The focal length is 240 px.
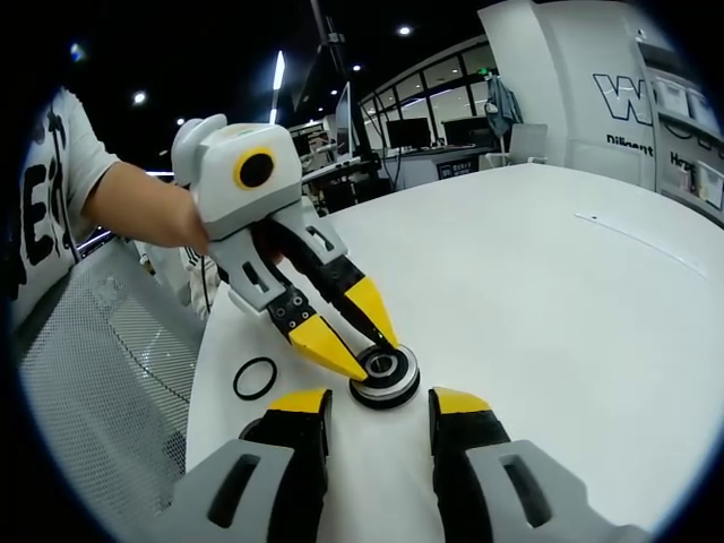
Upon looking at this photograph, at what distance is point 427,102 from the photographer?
3.407m

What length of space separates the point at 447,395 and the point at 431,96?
15.282 ft

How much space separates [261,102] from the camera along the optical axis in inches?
125.07

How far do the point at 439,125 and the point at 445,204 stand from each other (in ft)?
13.302

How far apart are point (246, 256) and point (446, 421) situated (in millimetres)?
134

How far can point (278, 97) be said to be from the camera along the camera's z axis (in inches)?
125.17

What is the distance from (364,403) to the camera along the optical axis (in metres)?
0.128

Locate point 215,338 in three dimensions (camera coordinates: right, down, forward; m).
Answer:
(-0.183, 0.070, 0.227)

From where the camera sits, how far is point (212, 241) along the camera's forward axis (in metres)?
0.119

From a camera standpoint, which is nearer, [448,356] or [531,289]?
[448,356]

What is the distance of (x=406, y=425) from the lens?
11.3 cm

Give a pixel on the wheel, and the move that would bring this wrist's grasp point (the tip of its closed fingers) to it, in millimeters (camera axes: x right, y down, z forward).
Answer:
[385, 373], offset (2, -8, 1)

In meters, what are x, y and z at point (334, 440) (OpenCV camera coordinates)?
(-0.022, 0.092, 0.113)

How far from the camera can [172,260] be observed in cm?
84.0

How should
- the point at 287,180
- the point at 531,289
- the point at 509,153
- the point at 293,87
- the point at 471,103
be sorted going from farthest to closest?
the point at 471,103 → the point at 509,153 → the point at 293,87 → the point at 531,289 → the point at 287,180

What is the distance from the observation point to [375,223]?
42.6 centimetres

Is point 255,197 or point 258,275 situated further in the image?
point 258,275

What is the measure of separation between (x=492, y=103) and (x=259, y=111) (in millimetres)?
4145
